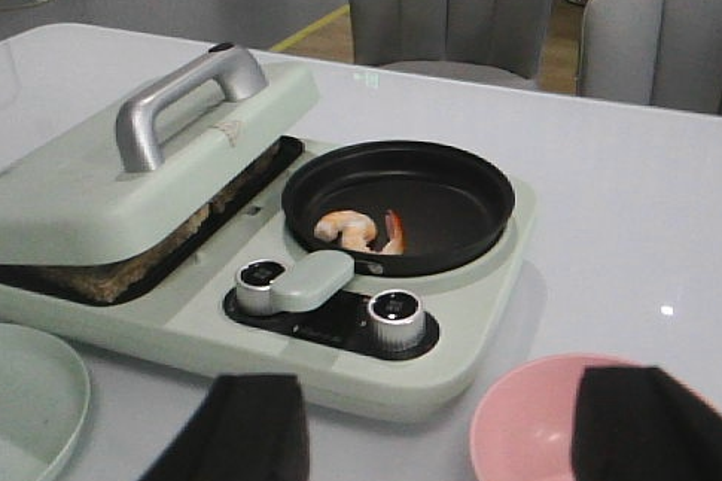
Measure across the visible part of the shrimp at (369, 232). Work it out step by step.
True size ≈ 5.9 cm
Opposite edges: (314, 232), (402, 232)
Size in pixels = 402 - 314 = 88 px
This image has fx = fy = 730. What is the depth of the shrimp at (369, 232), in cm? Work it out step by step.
Distance = focal length × true size / size in pixels = 730 × 5.9 / 88 = 48.9 cm
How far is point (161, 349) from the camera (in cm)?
43.0
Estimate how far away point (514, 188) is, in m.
0.556
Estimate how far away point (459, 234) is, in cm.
50.9
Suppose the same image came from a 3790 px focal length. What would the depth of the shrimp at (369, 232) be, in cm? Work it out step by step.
Distance = focal length × true size / size in pixels = 3790 × 5.9 / 88 = 254.1 cm
